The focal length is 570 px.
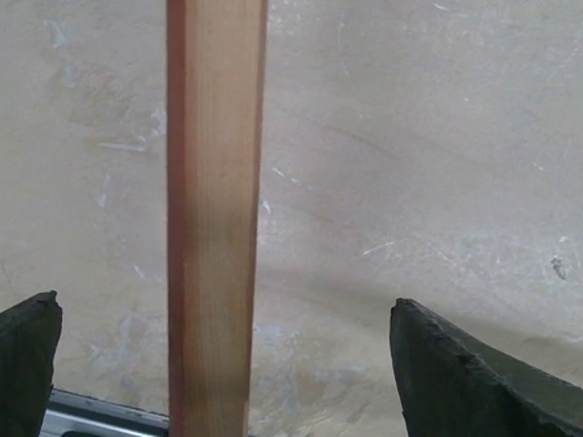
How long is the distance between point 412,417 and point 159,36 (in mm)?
217

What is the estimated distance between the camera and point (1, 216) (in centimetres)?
31.2

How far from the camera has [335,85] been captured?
271 mm

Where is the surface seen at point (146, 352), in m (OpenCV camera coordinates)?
(-0.086, 0.079, 0.330)

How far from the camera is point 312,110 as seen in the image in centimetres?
27.7

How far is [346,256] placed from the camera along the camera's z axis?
0.298m

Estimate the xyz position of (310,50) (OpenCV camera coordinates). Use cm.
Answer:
(0.9, -7.9, 26.8)

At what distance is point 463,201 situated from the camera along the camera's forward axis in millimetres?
283

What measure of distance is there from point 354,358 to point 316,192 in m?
0.096

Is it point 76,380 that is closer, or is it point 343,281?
point 343,281

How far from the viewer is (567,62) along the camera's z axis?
0.258 meters

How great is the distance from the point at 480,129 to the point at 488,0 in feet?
0.186

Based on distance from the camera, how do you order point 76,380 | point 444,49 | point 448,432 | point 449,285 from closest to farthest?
point 448,432, point 444,49, point 449,285, point 76,380

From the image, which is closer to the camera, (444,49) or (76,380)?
(444,49)

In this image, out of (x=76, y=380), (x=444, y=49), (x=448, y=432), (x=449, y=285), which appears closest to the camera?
(x=448, y=432)

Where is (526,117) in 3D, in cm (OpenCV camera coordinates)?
(10.8, -4.7, 26.7)

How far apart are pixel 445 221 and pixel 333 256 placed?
59mm

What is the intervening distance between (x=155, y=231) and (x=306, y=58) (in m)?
0.120

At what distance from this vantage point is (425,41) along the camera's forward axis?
0.262m

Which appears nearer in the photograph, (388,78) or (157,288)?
(388,78)

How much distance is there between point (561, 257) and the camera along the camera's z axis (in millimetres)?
286

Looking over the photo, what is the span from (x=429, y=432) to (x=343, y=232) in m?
0.181

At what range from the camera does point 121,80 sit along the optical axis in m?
0.281
